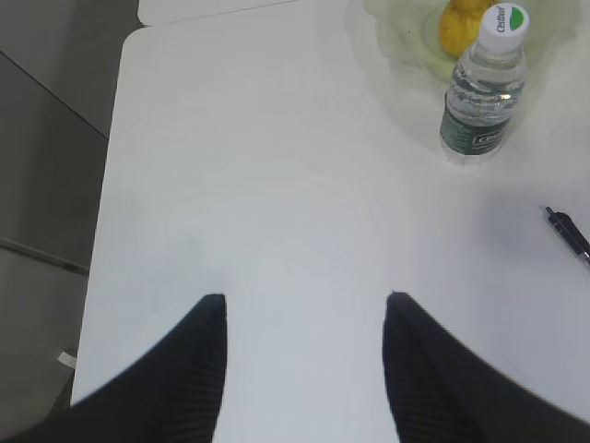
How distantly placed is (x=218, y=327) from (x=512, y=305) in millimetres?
378

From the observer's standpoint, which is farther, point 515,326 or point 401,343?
point 515,326

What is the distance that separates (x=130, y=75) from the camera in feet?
2.022

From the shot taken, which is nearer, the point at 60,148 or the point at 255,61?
the point at 255,61

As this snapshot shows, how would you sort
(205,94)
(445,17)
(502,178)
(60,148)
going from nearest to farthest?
(502,178) → (445,17) → (205,94) → (60,148)

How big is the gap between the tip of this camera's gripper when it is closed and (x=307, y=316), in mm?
337

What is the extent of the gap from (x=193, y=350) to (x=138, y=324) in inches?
16.95

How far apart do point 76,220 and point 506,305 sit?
100.7 centimetres

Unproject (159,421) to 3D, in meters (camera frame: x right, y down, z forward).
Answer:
(-0.020, 0.032, 0.068)

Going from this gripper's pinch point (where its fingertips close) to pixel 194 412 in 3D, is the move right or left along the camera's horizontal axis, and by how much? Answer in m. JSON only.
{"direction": "left", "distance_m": 0.022}

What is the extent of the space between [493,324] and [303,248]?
0.628 feet

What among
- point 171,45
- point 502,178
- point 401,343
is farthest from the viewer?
point 171,45

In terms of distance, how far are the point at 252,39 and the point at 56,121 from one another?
72.0cm

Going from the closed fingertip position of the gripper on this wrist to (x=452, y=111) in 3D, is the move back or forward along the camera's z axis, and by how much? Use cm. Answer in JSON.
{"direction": "forward", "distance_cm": 28.5}

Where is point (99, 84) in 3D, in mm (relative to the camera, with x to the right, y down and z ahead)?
(-524, -326, 1220)

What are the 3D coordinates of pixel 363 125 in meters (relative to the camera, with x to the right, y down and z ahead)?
(0.077, -0.091, 0.514)

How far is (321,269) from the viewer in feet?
1.517

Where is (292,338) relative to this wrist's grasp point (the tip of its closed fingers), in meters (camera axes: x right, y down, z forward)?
(-0.005, 0.097, 0.323)

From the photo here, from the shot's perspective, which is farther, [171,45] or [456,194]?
[171,45]

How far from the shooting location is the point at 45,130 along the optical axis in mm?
1053

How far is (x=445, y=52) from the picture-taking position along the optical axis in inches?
20.25

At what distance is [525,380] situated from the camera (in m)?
0.390

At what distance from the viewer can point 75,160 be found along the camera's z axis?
3.774 feet

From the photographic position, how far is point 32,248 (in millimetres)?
959

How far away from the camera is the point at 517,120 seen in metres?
0.479

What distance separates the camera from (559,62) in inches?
19.46

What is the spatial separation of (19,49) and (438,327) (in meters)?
1.131
